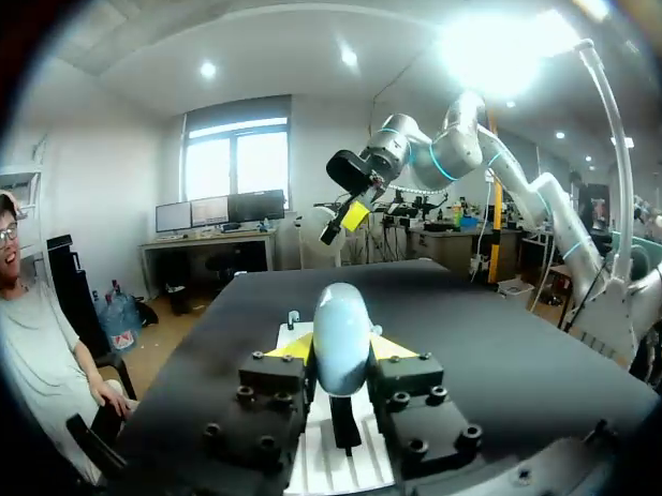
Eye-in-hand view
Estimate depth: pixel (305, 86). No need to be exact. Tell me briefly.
Depth: 7 ft.
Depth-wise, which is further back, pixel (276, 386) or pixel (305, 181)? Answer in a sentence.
Pixel (305, 181) is more distant.
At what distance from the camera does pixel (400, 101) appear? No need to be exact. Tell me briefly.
Roughly 9 ft.
